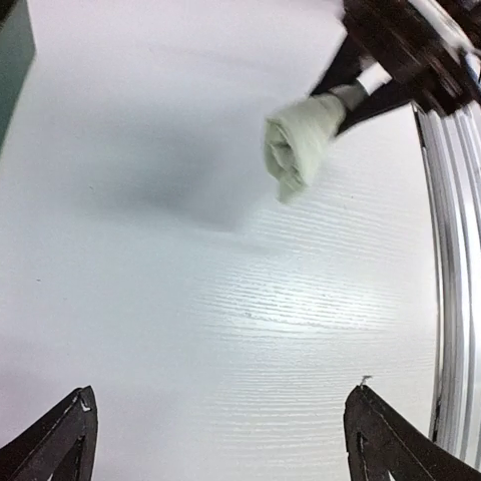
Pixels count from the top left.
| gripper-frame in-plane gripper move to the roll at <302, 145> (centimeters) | right: 4.5, up: 5.4 |
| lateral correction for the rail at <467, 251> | right |
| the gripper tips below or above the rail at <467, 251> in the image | below |
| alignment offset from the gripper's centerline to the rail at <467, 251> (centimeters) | right: 26.0, down: 5.6 |
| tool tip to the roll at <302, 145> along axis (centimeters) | 12.6 |
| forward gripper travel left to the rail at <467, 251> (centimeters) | 20.2 |
